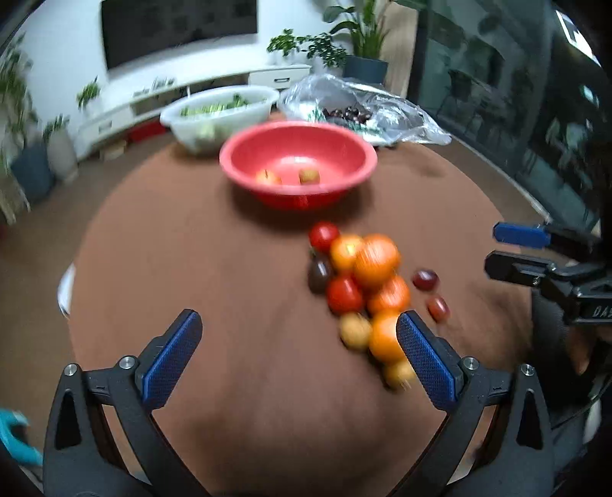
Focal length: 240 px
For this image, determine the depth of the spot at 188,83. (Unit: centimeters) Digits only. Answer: 136.6
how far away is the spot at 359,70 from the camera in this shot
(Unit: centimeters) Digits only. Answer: 162.8
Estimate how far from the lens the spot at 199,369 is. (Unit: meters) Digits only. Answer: 0.159
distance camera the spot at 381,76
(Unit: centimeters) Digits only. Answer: 171.7
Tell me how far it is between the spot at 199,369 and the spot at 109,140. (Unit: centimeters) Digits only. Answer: 231.8
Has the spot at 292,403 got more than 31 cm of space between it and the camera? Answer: No
